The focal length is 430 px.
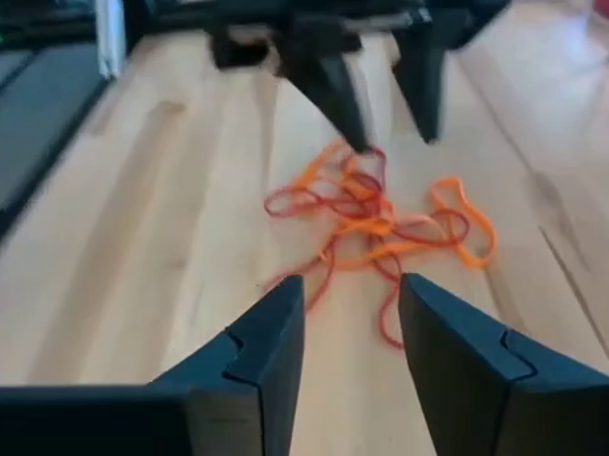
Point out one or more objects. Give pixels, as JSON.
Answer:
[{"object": "bands", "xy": [377, 222]}]

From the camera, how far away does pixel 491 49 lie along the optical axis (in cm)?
43.3

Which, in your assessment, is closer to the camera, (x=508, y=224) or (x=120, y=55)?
(x=508, y=224)

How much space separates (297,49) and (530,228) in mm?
176

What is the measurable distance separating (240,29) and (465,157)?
0.598 feet

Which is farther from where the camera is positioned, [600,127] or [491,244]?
[600,127]

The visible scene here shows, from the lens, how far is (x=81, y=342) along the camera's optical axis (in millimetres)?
243

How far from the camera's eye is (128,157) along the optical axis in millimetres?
368

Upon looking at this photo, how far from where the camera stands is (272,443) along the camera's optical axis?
2.59 inches

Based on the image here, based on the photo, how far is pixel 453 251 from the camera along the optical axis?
25.6 cm

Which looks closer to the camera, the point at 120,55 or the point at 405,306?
the point at 405,306

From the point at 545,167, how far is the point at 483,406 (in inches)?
11.12

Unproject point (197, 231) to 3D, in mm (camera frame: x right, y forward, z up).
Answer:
(-72, 295, -2)

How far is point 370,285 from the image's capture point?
246 millimetres

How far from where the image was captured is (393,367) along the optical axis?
0.689 feet

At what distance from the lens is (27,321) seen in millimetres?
258

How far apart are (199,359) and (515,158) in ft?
1.003

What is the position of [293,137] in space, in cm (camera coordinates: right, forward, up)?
(-0.8, 36.1, 7.6)
